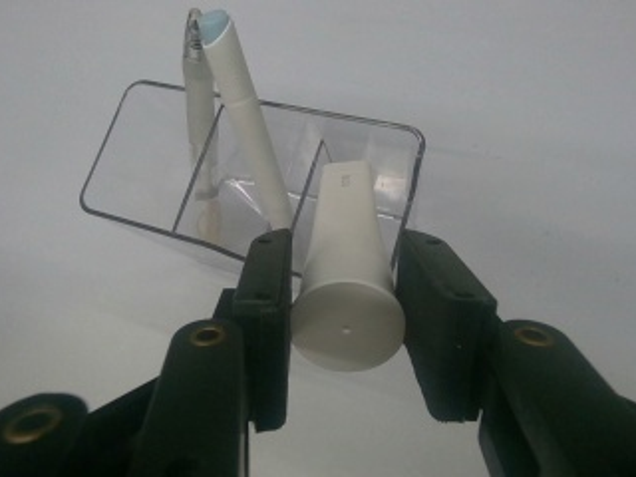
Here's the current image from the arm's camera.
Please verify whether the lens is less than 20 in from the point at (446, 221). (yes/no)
Yes
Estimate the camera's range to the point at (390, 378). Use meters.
0.229 m
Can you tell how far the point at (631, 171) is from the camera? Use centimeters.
23.5 cm
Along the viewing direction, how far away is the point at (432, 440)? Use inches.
8.6 in
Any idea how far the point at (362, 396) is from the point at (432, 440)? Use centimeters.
4.0 cm
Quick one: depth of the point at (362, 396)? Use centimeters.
23.0 cm
